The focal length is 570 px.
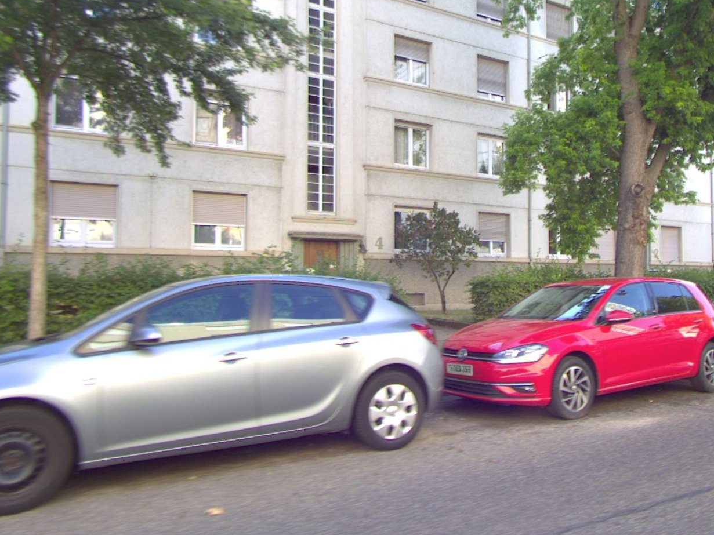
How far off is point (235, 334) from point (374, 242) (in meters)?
15.6

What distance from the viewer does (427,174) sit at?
822 inches

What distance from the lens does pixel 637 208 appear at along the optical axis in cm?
1328

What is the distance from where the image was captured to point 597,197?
15821 mm

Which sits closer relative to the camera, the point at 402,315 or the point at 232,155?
the point at 402,315

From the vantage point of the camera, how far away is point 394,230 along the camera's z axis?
20972 mm

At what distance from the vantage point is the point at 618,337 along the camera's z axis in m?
6.13

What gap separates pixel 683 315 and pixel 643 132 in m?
8.07

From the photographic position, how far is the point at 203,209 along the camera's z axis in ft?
58.0

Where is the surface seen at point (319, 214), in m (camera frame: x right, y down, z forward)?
(-1.22, -1.75, 19.47)

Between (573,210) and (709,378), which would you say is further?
(573,210)

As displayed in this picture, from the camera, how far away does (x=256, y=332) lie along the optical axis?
452 cm

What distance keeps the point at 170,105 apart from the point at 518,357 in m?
7.97

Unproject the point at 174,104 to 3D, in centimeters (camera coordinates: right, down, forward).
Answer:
(-331, -287, 1073)

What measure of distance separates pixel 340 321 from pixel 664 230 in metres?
27.2

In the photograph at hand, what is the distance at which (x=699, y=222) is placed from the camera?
91.9 feet

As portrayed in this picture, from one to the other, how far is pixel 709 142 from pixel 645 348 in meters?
9.87

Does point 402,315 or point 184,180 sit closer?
point 402,315

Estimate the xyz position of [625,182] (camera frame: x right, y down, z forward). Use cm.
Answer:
(664, -202, 1352)

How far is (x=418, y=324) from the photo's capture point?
17.3ft

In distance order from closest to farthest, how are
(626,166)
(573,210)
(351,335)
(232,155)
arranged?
(351,335)
(626,166)
(573,210)
(232,155)

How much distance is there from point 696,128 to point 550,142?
356 cm

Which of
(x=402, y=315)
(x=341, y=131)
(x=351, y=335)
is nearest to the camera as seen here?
(x=351, y=335)
